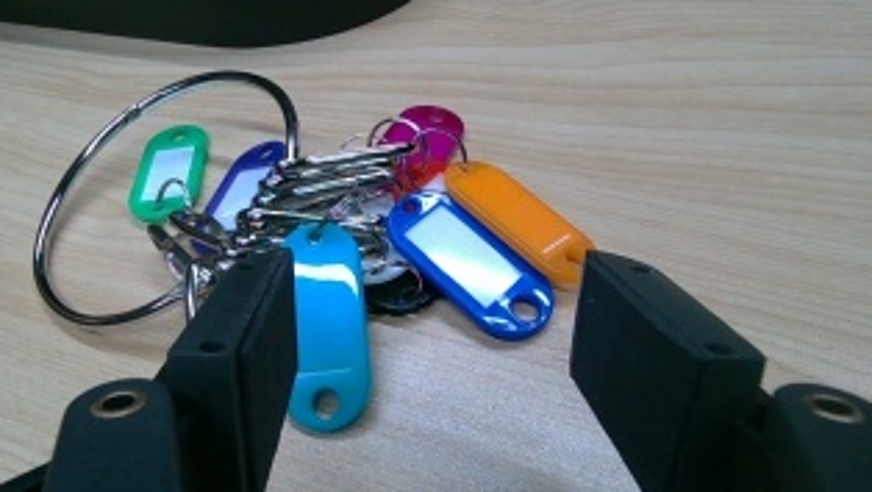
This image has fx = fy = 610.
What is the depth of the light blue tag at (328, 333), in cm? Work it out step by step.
Real size ≈ 4.7 cm
Edge pixels: (325, 225), (331, 431)
Size in the image = √((331 − 325)² + (431 − 225)²) = 206 px
Depth = focal length × real size / size in the image = 610 × 4.7 / 206 = 13.9 cm
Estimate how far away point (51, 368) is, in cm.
15.4
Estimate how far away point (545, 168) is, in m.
0.181
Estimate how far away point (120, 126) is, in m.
0.196
